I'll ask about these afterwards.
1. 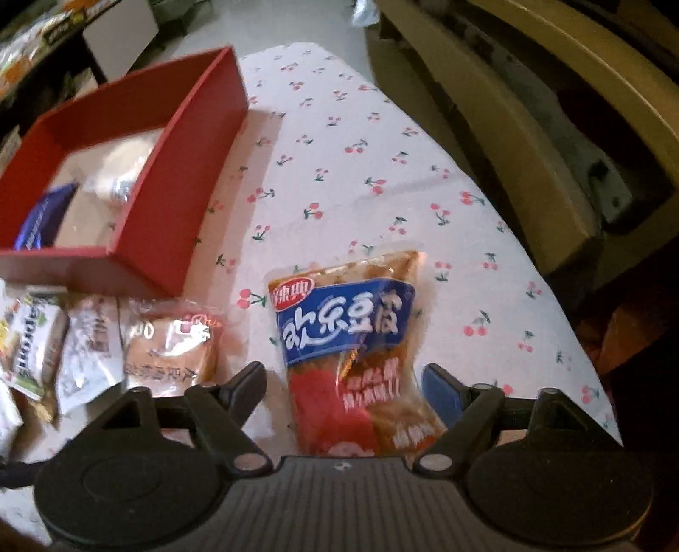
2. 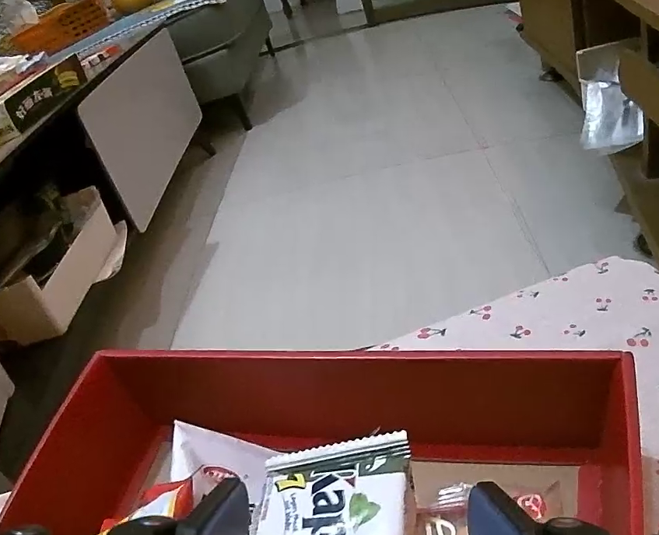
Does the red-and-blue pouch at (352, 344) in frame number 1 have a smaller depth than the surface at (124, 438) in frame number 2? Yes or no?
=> Yes
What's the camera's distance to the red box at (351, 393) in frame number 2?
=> 267 mm
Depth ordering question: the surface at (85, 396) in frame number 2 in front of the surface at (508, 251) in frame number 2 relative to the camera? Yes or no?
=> Yes
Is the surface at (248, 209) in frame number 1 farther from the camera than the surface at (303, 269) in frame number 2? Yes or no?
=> No
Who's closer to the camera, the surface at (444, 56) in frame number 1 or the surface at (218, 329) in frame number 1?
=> The surface at (218, 329) in frame number 1
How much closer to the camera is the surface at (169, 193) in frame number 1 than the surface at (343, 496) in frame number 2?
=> 35 mm
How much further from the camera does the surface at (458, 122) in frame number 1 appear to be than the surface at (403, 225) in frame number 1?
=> 221 mm
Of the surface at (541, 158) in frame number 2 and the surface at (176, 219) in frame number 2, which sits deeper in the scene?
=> The surface at (176, 219) in frame number 2
